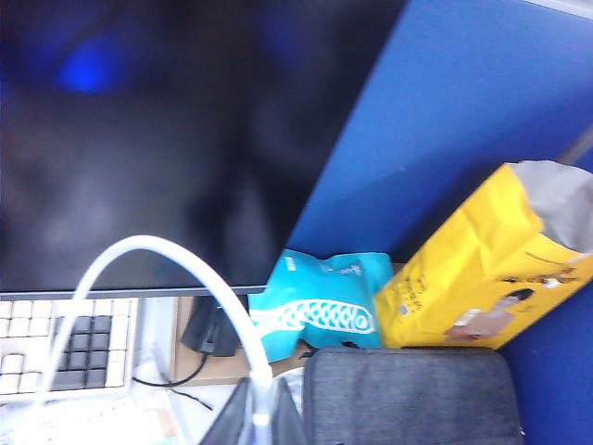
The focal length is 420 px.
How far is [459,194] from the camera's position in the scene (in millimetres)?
554

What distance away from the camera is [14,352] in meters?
0.445

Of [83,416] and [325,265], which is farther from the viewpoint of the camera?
[325,265]

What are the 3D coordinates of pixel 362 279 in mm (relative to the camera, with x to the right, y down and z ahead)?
(89, 85, 614)

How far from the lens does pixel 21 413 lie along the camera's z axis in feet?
1.445

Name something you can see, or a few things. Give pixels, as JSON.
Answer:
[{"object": "cable", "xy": [141, 242]}]

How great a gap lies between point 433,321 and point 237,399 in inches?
17.59

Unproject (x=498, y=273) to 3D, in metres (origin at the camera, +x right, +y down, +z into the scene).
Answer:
(0.192, 0.051, 0.415)

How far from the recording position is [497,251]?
411 millimetres

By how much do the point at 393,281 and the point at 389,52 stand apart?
30.9cm

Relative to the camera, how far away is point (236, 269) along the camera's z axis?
0.374m

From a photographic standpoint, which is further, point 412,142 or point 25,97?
point 412,142

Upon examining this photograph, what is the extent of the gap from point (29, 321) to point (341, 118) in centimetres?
42.0

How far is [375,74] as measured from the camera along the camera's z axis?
0.378 metres

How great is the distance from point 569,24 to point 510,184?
0.474 ft

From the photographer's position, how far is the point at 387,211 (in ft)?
1.852

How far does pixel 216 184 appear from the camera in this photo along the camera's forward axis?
27.6 centimetres

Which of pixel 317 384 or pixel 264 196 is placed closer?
pixel 264 196
